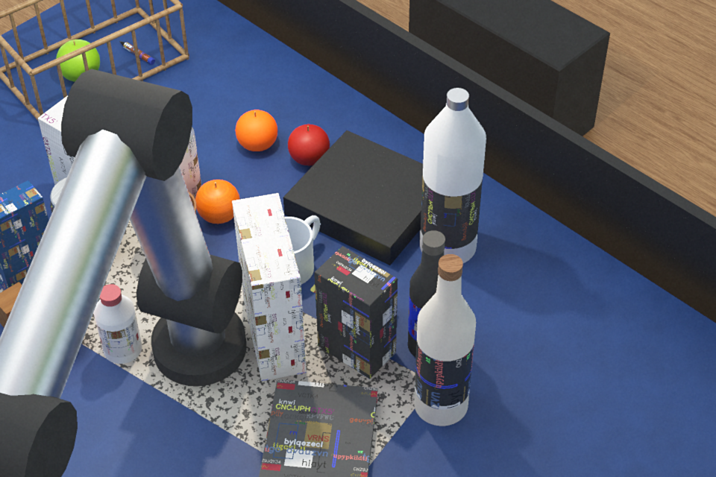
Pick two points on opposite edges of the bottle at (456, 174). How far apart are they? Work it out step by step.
Actual span ~ 8.5 cm
Edge pixels: (423, 172), (482, 177)
Span in pixels = sqrt((482 - 423)**2 + (177 - 172)**2) = 59 px
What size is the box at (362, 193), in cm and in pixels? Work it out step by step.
Actual span ~ 20.3 cm
Edge pixels: (310, 168), (420, 221)
Span in pixels = sqrt((420 - 310)**2 + (221 - 168)**2) = 122 px
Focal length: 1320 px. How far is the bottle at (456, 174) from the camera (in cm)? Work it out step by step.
Distance from the camera = focal length * actual span / span in pixels = 1320 * 8.5 / 59 = 190.2 cm
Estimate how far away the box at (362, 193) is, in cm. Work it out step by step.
Distance from the camera = focal length * actual span / span in pixels = 1320 * 20.3 / 122 = 219.6 cm
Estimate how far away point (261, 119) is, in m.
2.151
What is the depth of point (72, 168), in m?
1.435
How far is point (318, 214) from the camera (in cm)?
203.9
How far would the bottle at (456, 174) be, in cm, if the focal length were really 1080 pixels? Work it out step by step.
Distance from the camera = focal length * actual span / span in pixels = 1080 * 8.5 / 59 = 155.6 cm
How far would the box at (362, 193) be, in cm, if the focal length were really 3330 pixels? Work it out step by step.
Distance from the camera = focal length * actual span / span in pixels = 3330 * 20.3 / 122 = 554.1 cm
